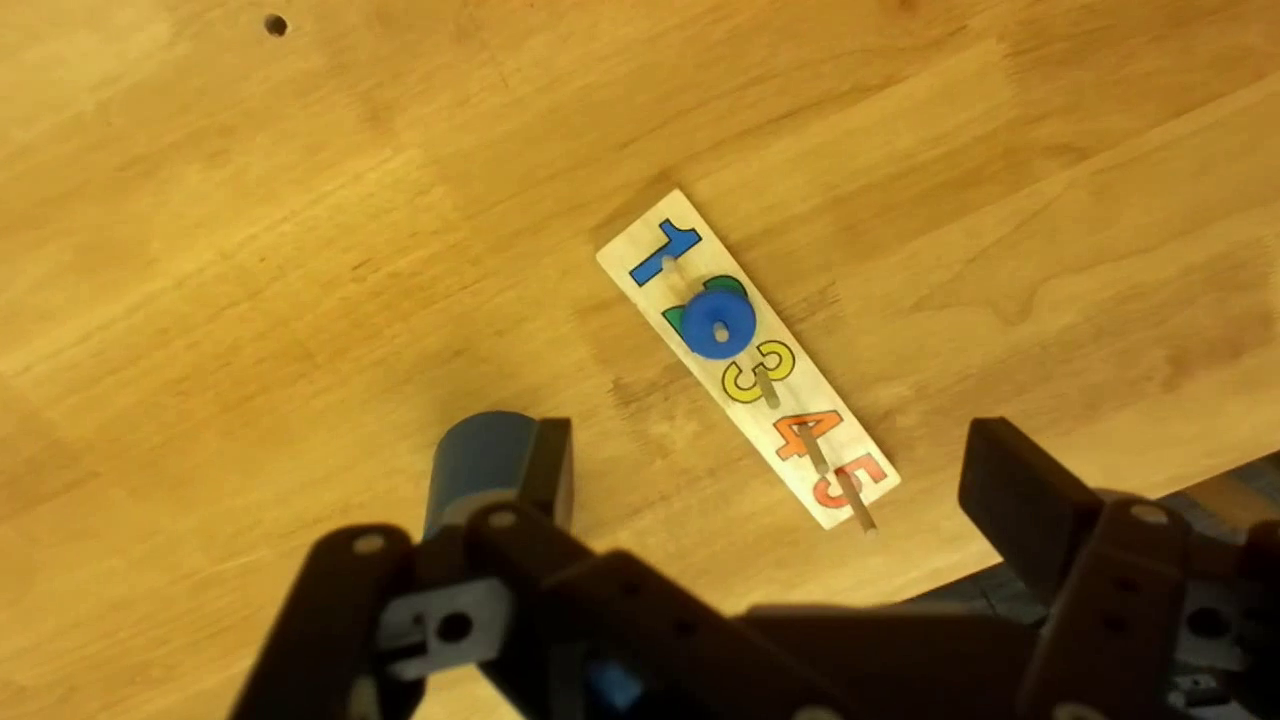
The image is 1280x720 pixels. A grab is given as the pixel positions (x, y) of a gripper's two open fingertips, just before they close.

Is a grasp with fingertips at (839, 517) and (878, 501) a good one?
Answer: Yes

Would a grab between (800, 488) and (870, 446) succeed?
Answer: No

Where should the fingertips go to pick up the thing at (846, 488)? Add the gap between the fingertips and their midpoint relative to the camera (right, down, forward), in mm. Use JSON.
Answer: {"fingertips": [[832, 513], [877, 492]], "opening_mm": 29, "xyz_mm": [125, 82, 430]}

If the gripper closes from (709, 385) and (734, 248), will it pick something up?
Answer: Yes

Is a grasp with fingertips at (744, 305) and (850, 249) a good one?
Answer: No

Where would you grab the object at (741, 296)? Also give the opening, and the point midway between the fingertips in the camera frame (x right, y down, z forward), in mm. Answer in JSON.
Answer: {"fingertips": [[687, 272], [730, 369]], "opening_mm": 59, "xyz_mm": [35, -22, 380]}

